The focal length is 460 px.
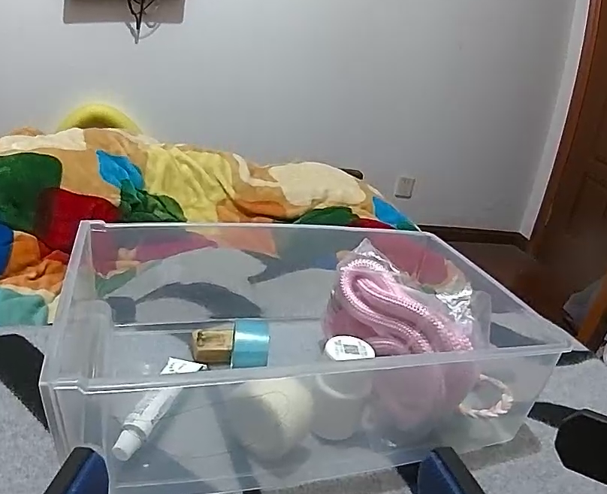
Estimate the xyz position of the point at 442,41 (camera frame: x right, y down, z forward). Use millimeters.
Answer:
(602, -906, 1807)

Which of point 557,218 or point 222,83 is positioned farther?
point 557,218

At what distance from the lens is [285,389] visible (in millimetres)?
164

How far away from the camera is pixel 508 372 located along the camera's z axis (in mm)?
209

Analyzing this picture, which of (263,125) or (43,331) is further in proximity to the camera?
(263,125)

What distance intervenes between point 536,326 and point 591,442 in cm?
14.8

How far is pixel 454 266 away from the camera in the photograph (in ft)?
1.06

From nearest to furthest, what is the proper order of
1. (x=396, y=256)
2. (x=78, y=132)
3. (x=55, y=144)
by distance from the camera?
1. (x=396, y=256)
2. (x=55, y=144)
3. (x=78, y=132)

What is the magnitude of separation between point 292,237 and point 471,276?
0.412ft

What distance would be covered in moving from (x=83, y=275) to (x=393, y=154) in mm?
1906

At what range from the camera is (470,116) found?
6.674 ft

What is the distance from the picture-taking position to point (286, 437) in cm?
17.6

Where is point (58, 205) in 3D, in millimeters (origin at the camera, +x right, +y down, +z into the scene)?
(-357, -74, 616)

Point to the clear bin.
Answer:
[145,372]

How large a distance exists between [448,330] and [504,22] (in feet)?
7.05

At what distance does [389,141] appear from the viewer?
1971 millimetres

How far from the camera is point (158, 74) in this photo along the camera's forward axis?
152.7 cm

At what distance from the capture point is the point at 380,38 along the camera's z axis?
172.8cm
